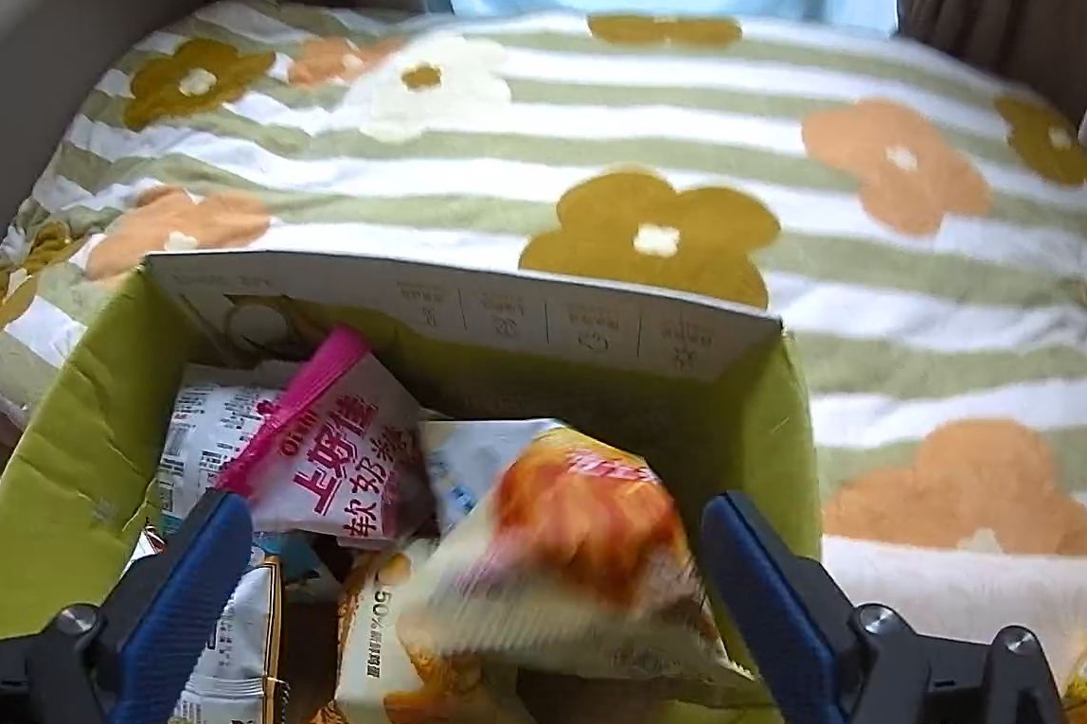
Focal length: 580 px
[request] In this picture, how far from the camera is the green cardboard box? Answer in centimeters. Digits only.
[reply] 22.7
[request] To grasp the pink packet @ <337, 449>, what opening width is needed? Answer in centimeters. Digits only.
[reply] 7.7
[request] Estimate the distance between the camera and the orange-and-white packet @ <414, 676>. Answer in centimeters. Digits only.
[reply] 19.0
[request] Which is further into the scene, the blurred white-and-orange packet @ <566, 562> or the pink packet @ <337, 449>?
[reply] pink packet
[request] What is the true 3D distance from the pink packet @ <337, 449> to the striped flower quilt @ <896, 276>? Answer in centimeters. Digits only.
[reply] 59.9
